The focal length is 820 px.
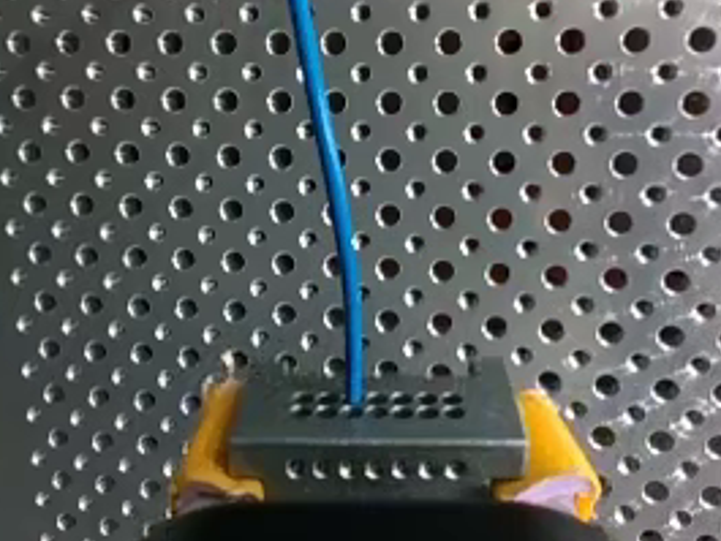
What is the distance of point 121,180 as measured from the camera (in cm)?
31.5

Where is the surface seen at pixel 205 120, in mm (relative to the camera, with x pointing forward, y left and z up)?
(303, 57, 55)

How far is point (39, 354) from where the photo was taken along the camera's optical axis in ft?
1.112

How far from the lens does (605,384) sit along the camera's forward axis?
0.302m

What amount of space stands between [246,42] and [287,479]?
0.215 metres

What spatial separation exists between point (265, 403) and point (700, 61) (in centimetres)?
21.3

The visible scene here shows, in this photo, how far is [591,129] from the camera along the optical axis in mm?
281

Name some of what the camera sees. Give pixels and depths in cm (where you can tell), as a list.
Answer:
- dark connector (379, 425): 11.1 cm
- blue cable (330, 178)
- perforated table (667, 221): 27.9 cm

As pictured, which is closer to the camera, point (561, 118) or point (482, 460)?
point (482, 460)

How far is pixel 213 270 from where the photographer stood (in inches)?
12.41

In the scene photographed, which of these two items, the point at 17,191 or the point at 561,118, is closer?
the point at 561,118

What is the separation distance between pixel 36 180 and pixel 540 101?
7.59 inches

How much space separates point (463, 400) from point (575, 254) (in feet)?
0.603

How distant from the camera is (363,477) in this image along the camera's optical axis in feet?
0.360

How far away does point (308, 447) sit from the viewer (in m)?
0.108

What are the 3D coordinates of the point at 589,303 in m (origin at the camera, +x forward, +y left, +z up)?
(0.294, -0.082, -0.012)

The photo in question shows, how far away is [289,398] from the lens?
11.8 cm

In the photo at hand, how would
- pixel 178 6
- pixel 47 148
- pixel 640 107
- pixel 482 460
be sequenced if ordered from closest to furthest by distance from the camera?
pixel 482 460 → pixel 640 107 → pixel 178 6 → pixel 47 148
